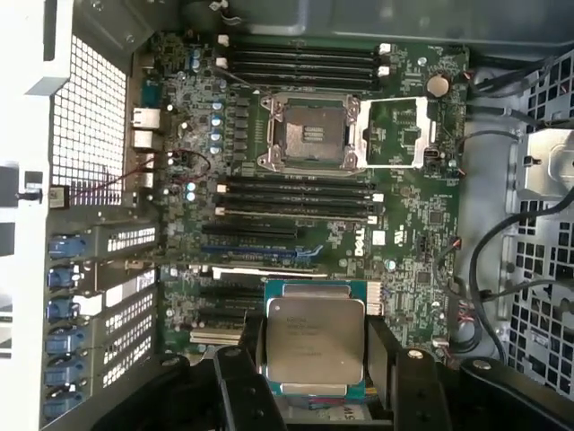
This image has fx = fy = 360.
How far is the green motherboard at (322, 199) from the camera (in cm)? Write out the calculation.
True span ~ 28.4 cm
Edge pixels: (162, 194), (457, 204)
Apparent span = sqrt((457 - 162)**2 + (204 - 194)**2) = 295 px
Depth = focal length * true span / apparent span = 360 * 28.4 / 295 = 34.7 cm
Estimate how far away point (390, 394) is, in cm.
11.5
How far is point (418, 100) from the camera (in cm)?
30.3
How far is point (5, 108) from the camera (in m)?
0.365
